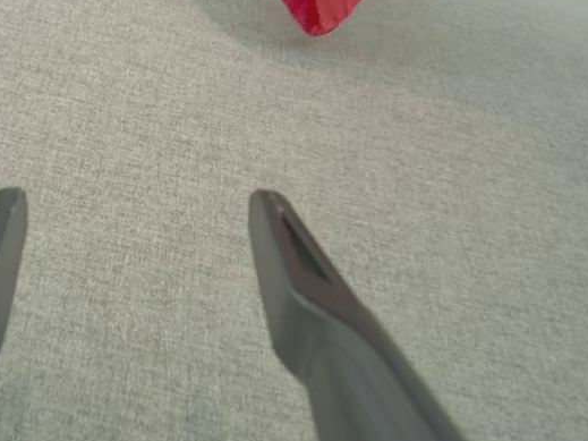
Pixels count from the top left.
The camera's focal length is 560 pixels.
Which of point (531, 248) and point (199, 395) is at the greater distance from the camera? point (531, 248)
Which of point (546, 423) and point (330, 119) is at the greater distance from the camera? point (330, 119)
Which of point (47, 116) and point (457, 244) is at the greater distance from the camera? point (457, 244)
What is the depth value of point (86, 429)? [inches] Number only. 5.2
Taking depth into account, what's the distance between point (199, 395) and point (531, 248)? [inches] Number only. 5.5
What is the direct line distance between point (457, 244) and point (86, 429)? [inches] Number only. 5.6
